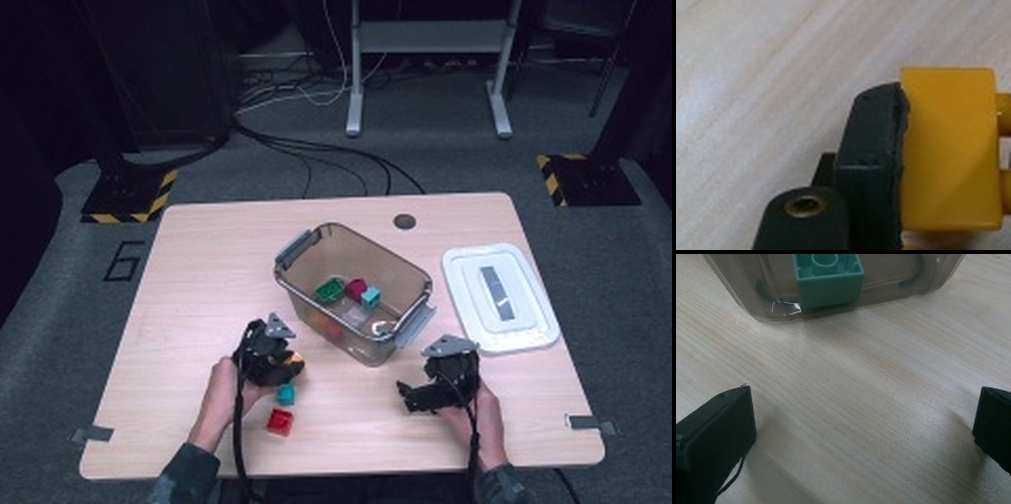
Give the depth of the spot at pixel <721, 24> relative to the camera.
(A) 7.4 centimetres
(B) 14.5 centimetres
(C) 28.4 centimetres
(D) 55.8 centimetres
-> B
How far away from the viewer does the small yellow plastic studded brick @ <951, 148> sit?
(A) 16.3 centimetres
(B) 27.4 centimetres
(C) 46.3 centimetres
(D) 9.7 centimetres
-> D
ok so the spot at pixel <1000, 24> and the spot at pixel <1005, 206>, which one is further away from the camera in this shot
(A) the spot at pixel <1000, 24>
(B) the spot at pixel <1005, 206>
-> A
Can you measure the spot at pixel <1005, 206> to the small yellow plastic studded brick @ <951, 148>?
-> 1.5 centimetres
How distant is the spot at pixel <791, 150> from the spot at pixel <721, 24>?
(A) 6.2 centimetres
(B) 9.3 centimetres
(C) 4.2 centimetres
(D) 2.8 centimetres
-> C
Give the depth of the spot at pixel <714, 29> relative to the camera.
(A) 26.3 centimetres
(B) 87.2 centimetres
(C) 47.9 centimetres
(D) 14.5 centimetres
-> D
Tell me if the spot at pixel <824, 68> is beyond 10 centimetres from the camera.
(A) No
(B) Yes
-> B
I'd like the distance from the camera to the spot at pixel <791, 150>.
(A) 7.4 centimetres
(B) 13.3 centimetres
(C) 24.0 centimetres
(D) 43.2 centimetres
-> B
